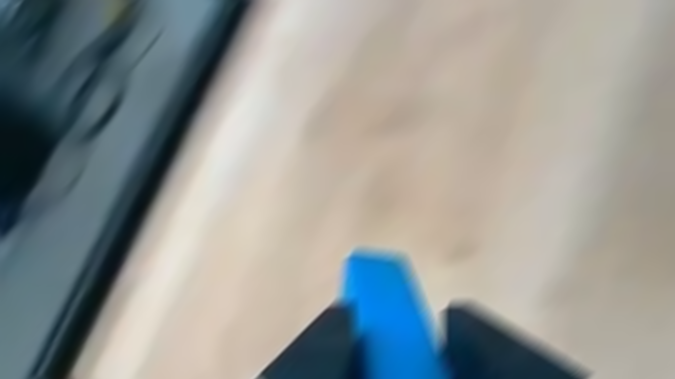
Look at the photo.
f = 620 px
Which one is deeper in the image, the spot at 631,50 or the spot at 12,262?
spot at 12,262
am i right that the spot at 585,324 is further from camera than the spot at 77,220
No.
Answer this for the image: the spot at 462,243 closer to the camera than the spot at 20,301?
Yes.
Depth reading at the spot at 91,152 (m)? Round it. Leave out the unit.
2.3
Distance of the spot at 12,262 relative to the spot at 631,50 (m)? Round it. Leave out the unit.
2.3
